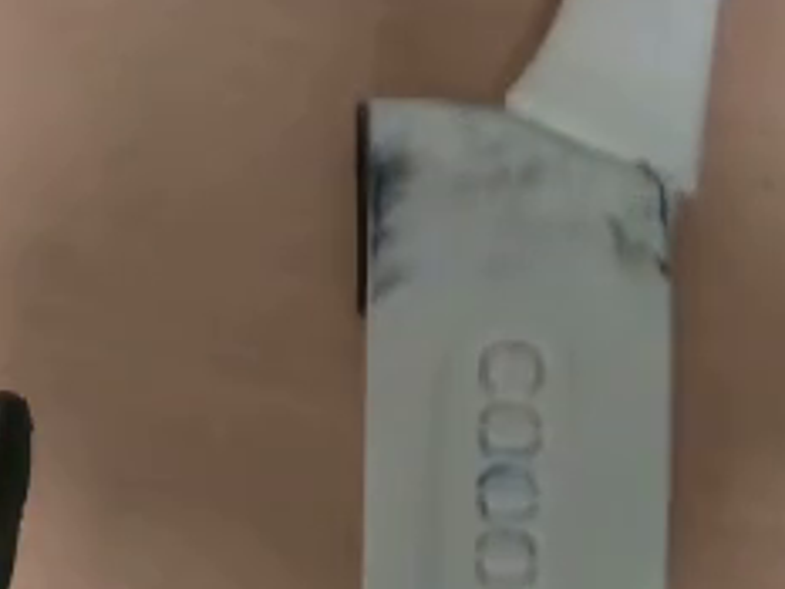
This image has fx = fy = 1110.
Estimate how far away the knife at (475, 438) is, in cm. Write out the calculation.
Real size ≈ 4.4 cm
Opposite edges: (368, 428), (670, 457)
Size in pixels = √((670 - 368)² + (457 - 428)²) = 303 px
Distance from the camera = focal length × real size / size in pixels = 1110 × 4.4 / 303 = 16.1 cm
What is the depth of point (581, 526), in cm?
16.0
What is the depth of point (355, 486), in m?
0.173
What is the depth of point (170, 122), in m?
0.181
